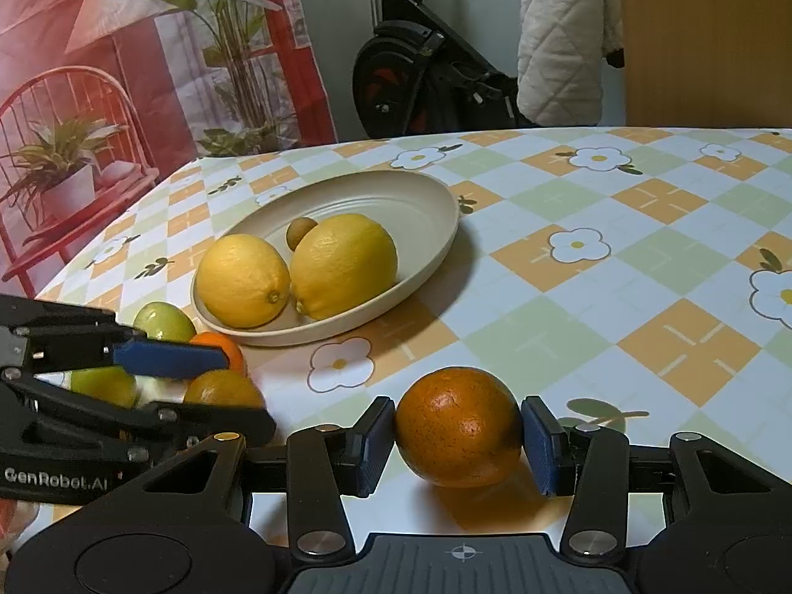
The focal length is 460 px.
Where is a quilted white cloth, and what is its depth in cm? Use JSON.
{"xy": [562, 10], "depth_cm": 65.0}
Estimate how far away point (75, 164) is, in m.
0.72
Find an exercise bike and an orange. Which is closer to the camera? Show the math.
Exercise bike: at (412, 65), depth ≈ 117.7 cm
Orange: at (457, 427), depth ≈ 12.6 cm
Compare the depths: 12.6 < 117.7
Closer: orange
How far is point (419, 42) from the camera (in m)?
1.12
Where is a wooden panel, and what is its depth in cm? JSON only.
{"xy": [726, 4], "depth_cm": 39.7}
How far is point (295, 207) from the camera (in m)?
0.37
